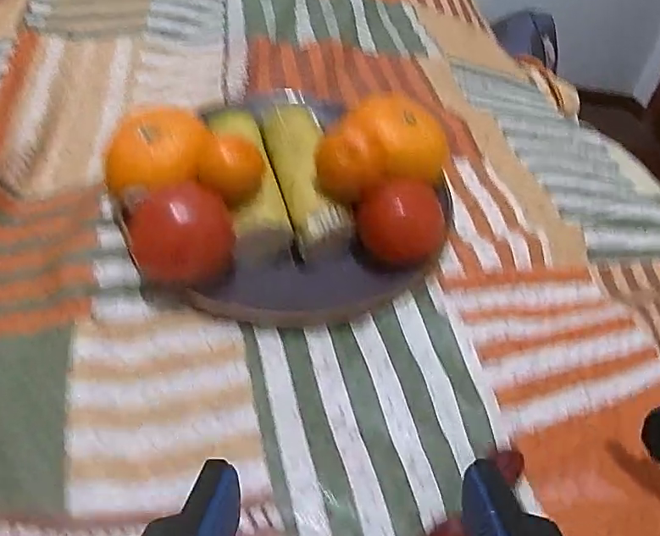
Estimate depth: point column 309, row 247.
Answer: Around 27.1 centimetres
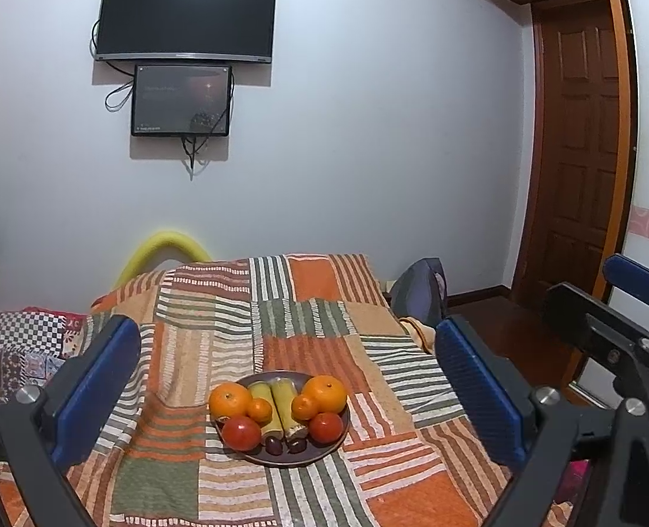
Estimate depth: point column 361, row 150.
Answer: Around 164.5 centimetres
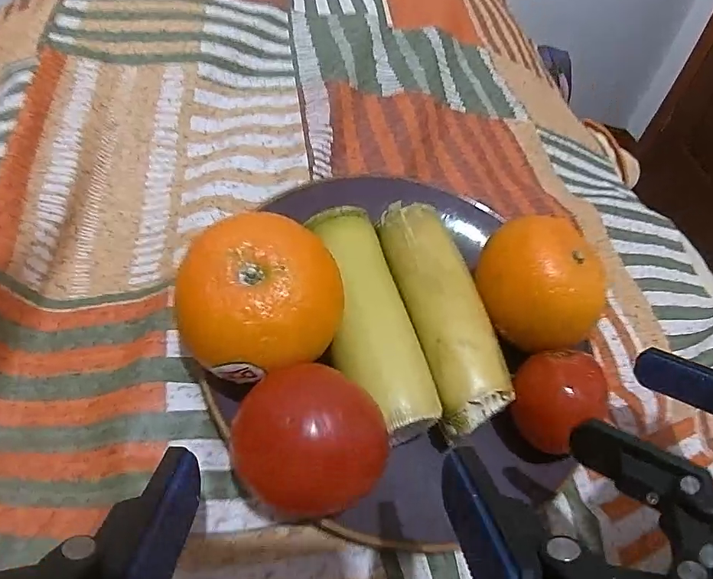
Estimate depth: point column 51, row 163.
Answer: Around 21.5 centimetres
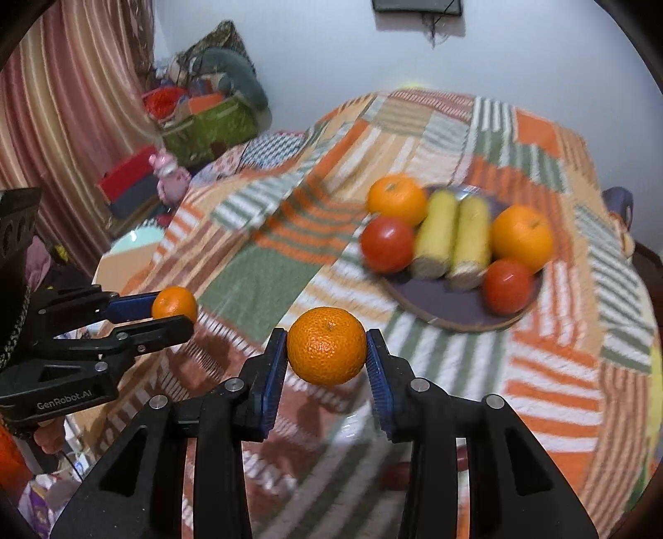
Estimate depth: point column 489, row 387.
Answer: Around 14.5 centimetres
